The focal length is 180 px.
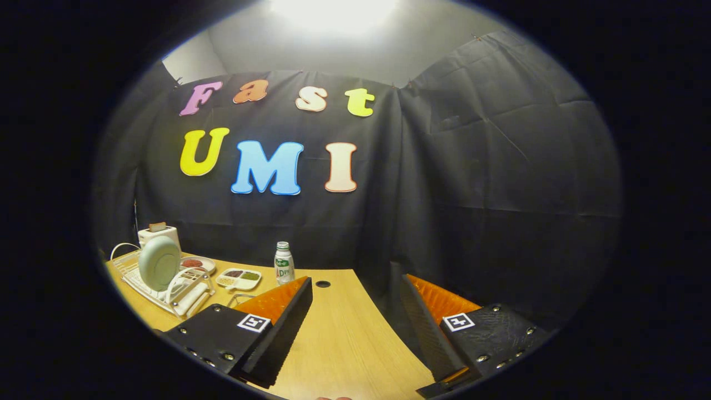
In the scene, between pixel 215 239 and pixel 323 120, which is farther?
pixel 323 120

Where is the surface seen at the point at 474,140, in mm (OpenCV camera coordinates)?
(443, -299, 565)

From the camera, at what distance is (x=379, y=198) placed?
1.009 meters

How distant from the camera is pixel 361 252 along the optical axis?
3.200 ft

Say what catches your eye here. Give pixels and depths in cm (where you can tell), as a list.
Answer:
- white wire dish rack [145,289]
- white toaster [158,235]
- divided tray [239,279]: 50.5 cm
- white bottle [284,263]: 49.0 cm
- table [344,333]: 33.4 cm
- small white basket [191,286]

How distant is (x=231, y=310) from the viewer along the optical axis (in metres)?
0.064

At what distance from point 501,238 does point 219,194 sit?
1215mm

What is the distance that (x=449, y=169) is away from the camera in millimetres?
683

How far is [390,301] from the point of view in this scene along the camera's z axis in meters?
0.846

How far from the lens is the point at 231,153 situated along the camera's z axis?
0.744 metres

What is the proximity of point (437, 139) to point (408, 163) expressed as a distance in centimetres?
23.0

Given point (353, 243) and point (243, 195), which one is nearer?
point (243, 195)

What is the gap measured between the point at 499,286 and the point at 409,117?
1.075 m

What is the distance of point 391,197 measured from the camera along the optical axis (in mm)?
1001

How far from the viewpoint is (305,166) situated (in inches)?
35.24

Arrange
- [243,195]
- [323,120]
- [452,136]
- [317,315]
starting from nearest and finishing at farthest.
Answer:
1. [317,315]
2. [452,136]
3. [243,195]
4. [323,120]

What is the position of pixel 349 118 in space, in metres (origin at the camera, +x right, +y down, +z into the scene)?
(-0.066, -0.614, 0.981)

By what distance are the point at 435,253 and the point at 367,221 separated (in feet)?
1.353
